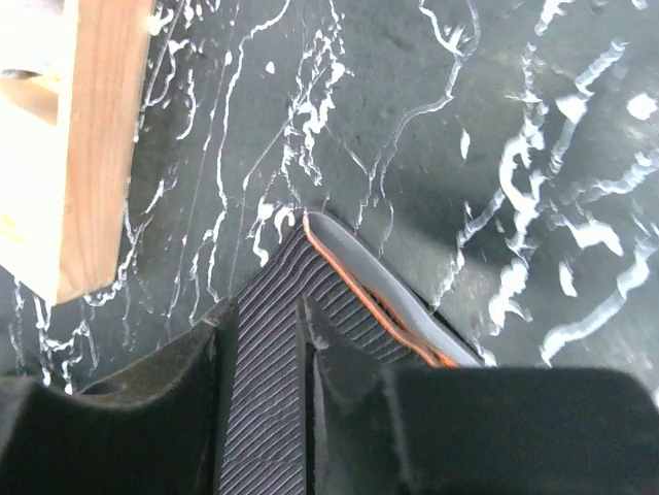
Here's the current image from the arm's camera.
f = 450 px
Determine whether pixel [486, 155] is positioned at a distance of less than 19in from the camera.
Yes.
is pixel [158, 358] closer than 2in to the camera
No.
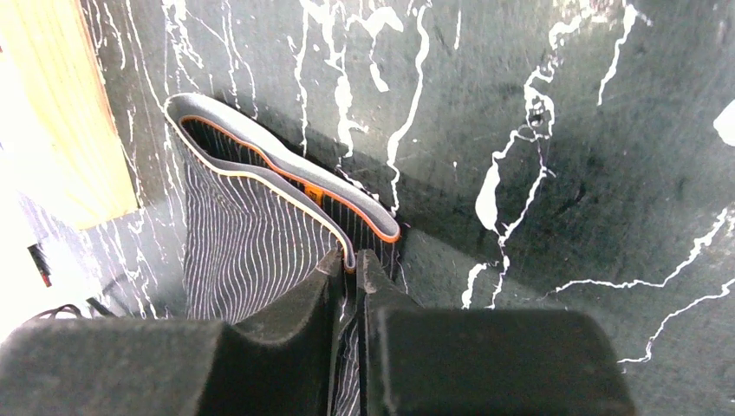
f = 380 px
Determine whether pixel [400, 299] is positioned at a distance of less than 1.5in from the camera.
No.
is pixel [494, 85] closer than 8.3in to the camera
Yes.
